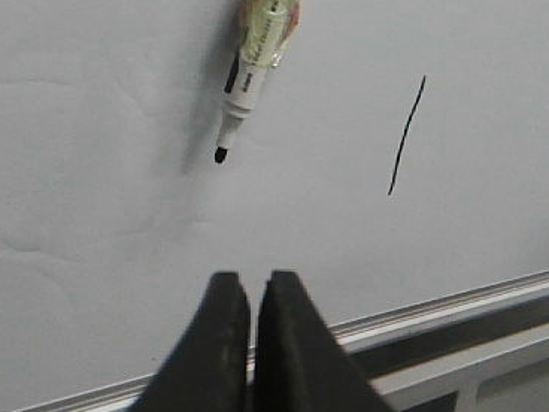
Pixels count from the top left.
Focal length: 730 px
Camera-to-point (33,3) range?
Its depth is about 25.4 cm.
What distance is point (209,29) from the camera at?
That's 29.6 cm.
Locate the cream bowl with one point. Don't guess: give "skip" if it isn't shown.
skip
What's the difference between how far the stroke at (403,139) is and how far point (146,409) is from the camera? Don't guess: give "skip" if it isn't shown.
Estimated 30.8 cm.
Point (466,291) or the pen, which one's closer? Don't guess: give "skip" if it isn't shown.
The pen is the nearer one.
